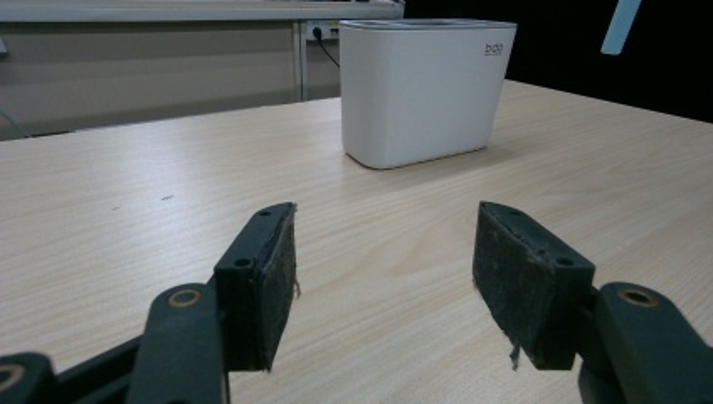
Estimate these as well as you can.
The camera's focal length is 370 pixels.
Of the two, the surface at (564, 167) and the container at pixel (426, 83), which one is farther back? That's the surface at (564, 167).
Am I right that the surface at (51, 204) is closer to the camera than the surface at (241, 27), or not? Yes
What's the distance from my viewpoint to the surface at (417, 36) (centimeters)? Its depth is about 26.0 centimetres.
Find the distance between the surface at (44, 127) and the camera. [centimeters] That's 127.4 centimetres.
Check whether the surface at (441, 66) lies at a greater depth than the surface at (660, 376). Yes
